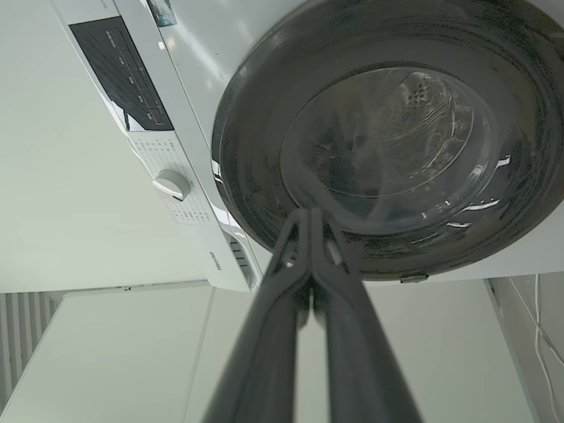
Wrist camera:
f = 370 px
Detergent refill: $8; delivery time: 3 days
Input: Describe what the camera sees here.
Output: A white front-loading washing machine with a big round dark-rimmed door fills much of the view, tilted on its side. A gripper reaches in from the bottom edge, blurred because it is close to the camera. Pale panels and a plain light wall surround the machine.
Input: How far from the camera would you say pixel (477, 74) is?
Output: About 0.388 m
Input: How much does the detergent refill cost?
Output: The detergent refill costs $8.
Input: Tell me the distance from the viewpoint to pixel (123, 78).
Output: About 0.469 m
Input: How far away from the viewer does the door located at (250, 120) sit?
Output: About 0.438 m
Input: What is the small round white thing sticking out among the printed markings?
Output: It is the control knob of the appliance.
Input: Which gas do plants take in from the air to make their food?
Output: Plants take in carbon dioxide.
